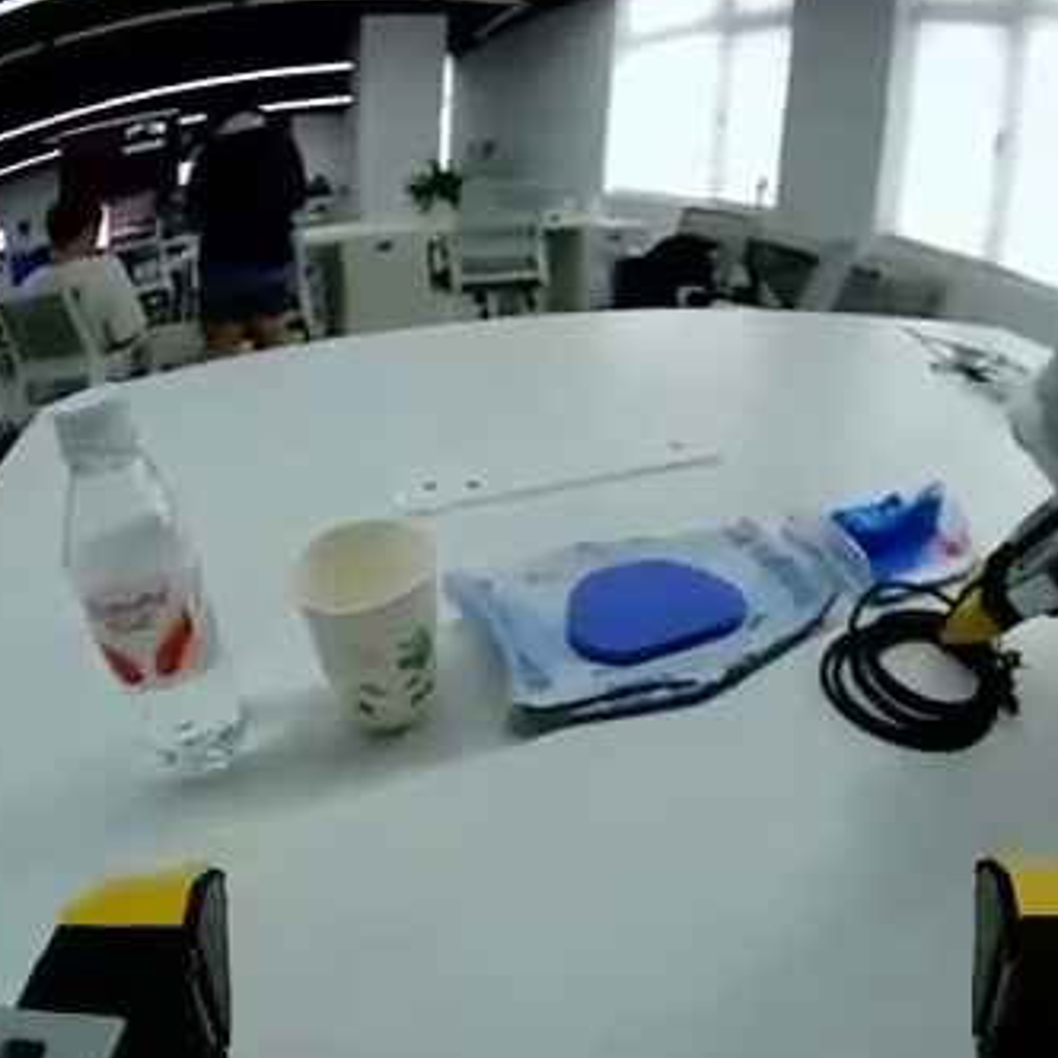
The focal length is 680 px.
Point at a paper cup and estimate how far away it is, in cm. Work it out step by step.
Position in the image: (368, 581)
Opposite edges: (366, 524), (366, 728)
Apparent size = 728 - 524 = 204 px
True size: about 9.5 cm
Depth = focal length * true size / apparent size = 680 * 9.5 / 204 = 31.7 cm
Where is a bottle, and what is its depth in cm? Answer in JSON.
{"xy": [135, 565], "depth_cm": 21.0}
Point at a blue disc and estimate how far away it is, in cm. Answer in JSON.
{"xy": [635, 613], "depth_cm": 37.2}
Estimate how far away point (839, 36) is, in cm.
211.9
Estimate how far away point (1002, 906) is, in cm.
8.1
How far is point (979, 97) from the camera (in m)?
1.77
